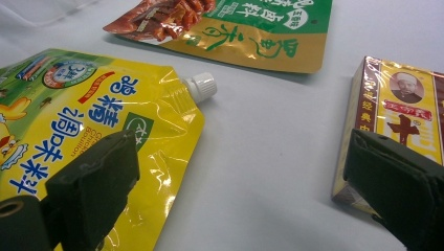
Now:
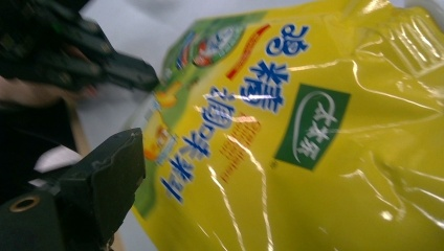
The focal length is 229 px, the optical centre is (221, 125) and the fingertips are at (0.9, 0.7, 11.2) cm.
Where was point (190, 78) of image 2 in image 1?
[41, 97]
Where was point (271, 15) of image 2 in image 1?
[116, 63]
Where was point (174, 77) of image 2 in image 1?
[17, 91]
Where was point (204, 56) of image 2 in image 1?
[57, 81]
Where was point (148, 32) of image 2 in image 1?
out of view
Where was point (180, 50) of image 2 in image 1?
[25, 66]
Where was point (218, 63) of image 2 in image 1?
[69, 88]
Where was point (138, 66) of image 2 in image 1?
out of view
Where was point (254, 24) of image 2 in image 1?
[103, 67]
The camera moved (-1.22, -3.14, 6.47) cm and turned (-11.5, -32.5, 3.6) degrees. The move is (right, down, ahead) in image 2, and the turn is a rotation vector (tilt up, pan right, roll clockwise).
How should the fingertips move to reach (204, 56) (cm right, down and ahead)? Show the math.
Match in image 1: (57, 81)
Lens distortion: too large to triangulate
Estimated depth ~ 14.3 cm
Right of the camera = (x - centre x) * depth / focal length = (204 - 221) * 14.3 / 229 = -1.1 cm
Down from the camera = (y - centre y) * depth / focal length = (56 - 125) * 14.3 / 229 = -4.3 cm
Offset = (right, down, depth) - fingertips = (-1.1, -4.3, 14.3) - (0.9, 0.7, 11.2) = (-2.0, -5.0, 3.1) cm
Between the fingers? no
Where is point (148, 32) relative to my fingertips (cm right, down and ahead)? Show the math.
Match in image 1: out of view, so can't triangulate
Estimated depth ~ 25.6 cm
Right of the camera = (x - centre x) * depth / focal length = (148 - 221) * 25.6 / 229 = -8.2 cm
Down from the camera = (y - centre y) * depth / focal length = (32 - 125) * 25.6 / 229 = -10.4 cm
Offset = (right, down, depth) - fingertips = (-8.2, -10.4, 25.6) - (0.9, 0.7, 11.2) = (-9.1, -11.1, 14.4) cm
Between the fingers? no
